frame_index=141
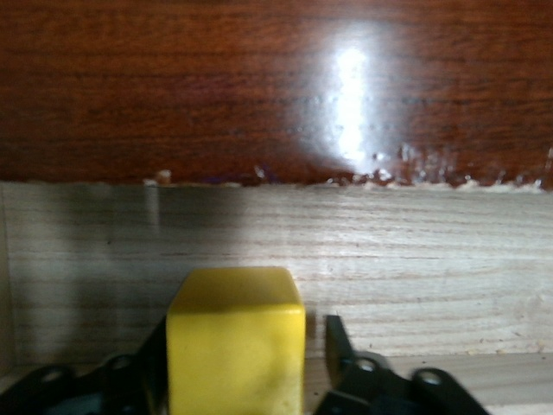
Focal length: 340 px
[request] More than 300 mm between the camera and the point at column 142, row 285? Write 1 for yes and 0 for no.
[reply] 0
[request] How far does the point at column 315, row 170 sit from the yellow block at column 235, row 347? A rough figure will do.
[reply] approx. 76 mm
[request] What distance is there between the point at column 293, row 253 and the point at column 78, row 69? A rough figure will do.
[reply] approx. 121 mm
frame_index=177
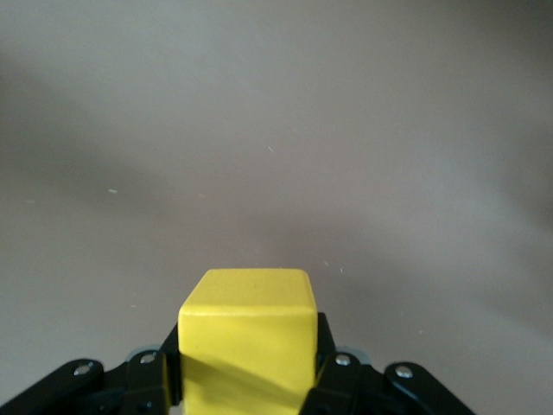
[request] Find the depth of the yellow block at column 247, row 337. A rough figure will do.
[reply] approx. 120 mm
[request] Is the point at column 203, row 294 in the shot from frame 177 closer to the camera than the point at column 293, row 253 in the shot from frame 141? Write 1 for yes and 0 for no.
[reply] 1
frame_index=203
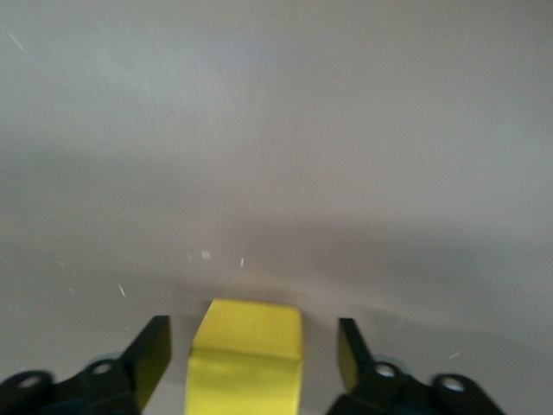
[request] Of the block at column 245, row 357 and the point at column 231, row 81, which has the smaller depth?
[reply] the block at column 245, row 357
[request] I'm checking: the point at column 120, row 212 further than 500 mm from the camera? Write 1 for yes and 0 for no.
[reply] 0
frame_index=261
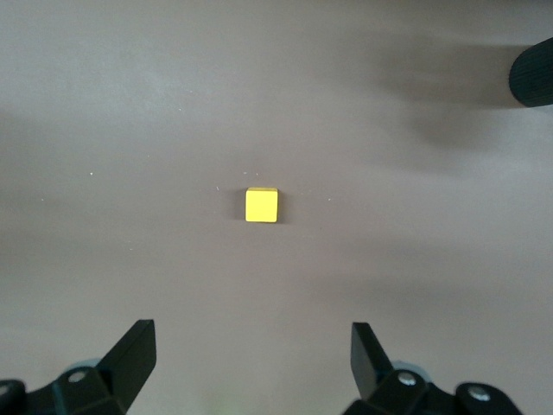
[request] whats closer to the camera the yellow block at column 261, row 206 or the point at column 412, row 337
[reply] the yellow block at column 261, row 206
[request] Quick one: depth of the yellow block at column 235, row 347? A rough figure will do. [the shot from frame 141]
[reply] approx. 117 mm
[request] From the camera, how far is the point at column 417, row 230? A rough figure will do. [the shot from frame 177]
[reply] approx. 398 mm
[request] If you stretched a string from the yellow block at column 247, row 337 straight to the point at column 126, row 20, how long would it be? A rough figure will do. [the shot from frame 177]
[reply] approx. 383 mm
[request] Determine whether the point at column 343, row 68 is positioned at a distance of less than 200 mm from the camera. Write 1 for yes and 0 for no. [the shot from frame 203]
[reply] 1
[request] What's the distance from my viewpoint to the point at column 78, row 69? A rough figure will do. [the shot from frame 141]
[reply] approx. 68 mm
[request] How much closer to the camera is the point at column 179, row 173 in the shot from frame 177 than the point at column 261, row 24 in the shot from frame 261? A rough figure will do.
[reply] 141 mm
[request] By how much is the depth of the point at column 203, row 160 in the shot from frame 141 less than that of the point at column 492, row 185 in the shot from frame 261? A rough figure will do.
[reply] 500 mm
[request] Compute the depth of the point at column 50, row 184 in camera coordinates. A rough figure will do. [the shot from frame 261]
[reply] approx. 585 mm
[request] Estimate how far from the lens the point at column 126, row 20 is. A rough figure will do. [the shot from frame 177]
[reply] approx. 362 mm
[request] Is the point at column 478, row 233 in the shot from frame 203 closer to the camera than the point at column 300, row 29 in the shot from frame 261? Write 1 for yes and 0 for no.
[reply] 1
